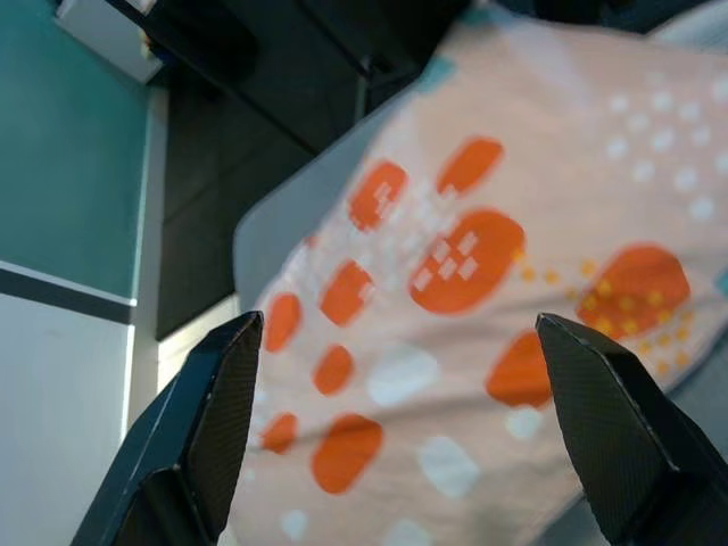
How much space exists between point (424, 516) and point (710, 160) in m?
0.29

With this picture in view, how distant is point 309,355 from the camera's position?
15.77 inches

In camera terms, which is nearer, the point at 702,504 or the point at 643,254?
the point at 702,504

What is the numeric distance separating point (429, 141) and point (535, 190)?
107 mm

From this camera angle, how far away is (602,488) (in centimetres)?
8.5

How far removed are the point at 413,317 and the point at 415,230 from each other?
7.0 centimetres

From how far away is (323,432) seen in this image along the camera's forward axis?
365 millimetres

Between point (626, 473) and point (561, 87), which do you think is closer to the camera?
point (626, 473)

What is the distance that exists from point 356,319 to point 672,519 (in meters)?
0.31

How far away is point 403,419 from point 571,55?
0.30 m

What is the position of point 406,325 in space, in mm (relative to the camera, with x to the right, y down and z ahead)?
(32, 44, 347)

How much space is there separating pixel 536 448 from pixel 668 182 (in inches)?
7.32

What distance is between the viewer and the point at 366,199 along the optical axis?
0.41 metres

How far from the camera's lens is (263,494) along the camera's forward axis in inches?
15.46

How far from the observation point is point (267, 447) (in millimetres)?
398

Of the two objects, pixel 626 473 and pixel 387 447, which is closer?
pixel 626 473

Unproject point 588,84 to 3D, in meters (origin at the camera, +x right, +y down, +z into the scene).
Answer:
(0.160, -0.129, 0.328)

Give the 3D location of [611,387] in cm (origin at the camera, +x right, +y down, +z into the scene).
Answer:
(4.5, 2.2, 8.3)

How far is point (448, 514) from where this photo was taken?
1.011 feet

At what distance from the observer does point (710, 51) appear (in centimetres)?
30.0

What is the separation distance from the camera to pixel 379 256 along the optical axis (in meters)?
0.38
